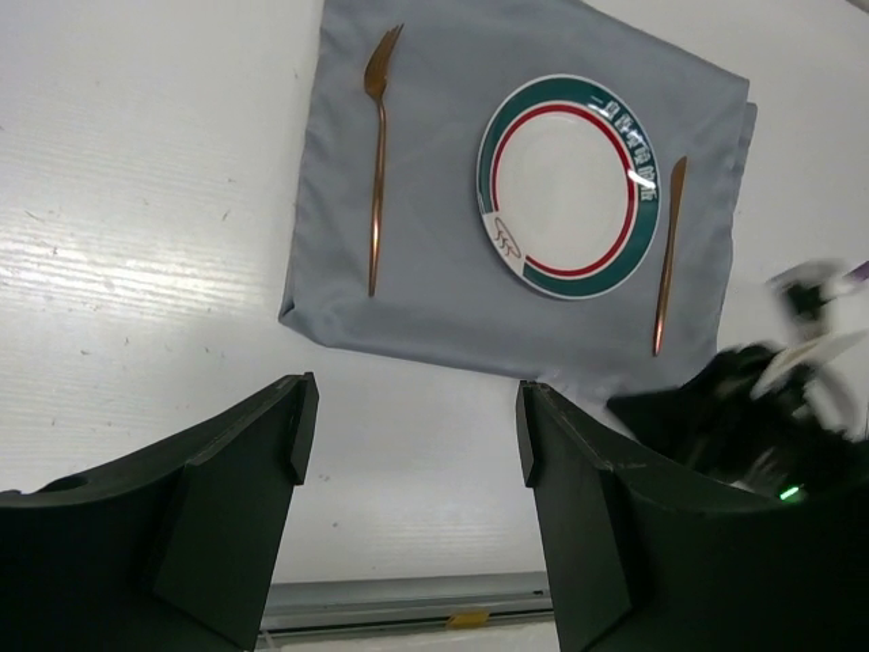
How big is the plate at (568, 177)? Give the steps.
Physical span ≈ 20.3 cm
Edge pixels: (568, 75), (568, 298)
Apparent span = 298 − 75 = 223 px
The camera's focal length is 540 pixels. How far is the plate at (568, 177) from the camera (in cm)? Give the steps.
Distance = focal length × physical span / apparent span = 540 × 20.3 / 223 = 49.2 cm
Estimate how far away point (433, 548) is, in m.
0.458
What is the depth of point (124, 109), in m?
0.359
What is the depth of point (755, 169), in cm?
60.1
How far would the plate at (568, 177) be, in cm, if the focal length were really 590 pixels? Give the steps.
Distance = focal length × physical span / apparent span = 590 × 20.3 / 223 = 53.7 cm
